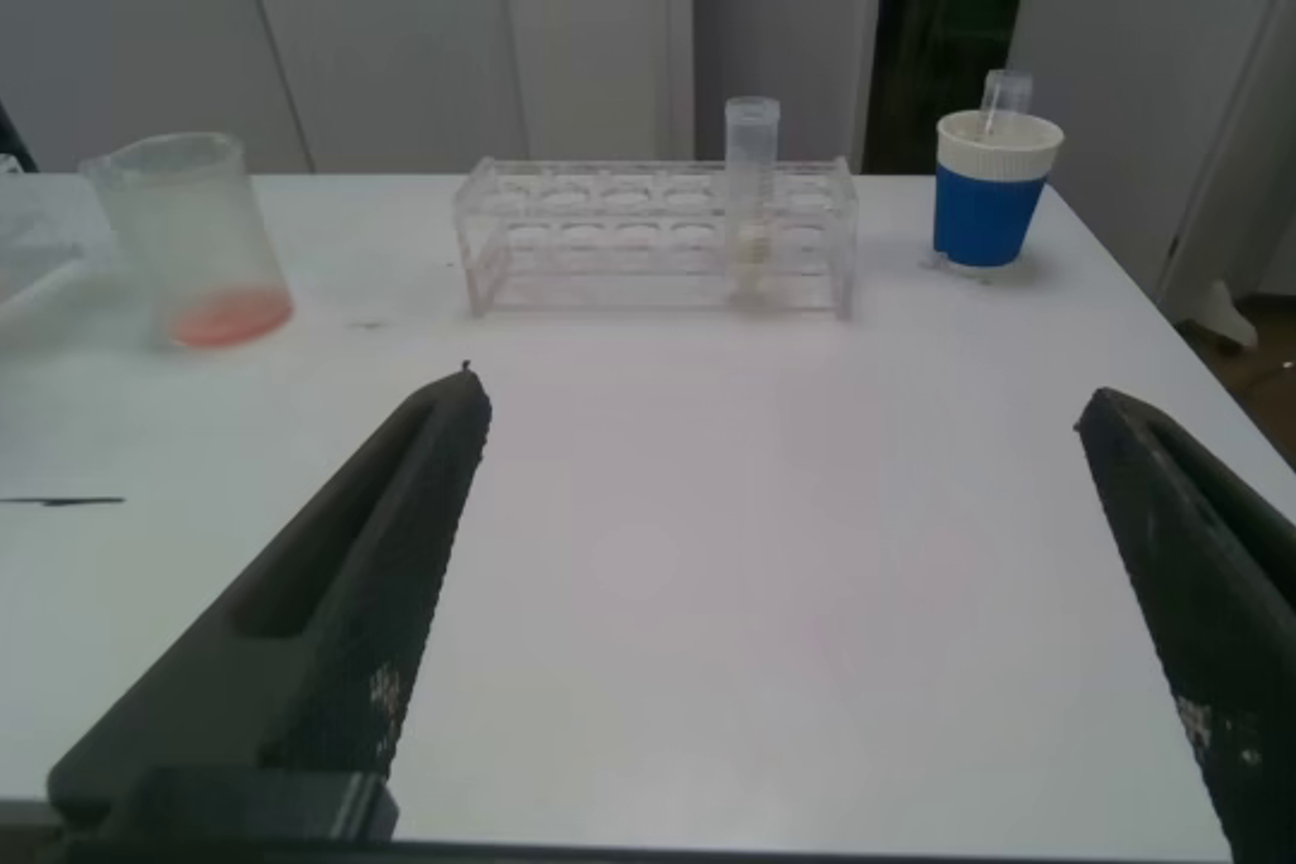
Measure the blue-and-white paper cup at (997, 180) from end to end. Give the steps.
True span ≈ 9.0 cm
Edge pixels: (993, 266), (1001, 124)
Span in the image = √((1001 - 993)² + (266 - 124)²) = 142 px
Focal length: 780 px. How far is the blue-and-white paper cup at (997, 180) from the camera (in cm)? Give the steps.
Distance from the camera = focal length · true span / span in the image = 780 · 9.0 / 142 = 49.4 cm
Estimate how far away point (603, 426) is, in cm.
40.0
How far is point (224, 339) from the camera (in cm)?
46.1
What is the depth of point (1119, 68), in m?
1.40
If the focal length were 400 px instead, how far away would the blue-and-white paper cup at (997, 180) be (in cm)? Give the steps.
Distance from the camera = focal length · true span / span in the image = 400 · 9.0 / 142 = 25.4 cm
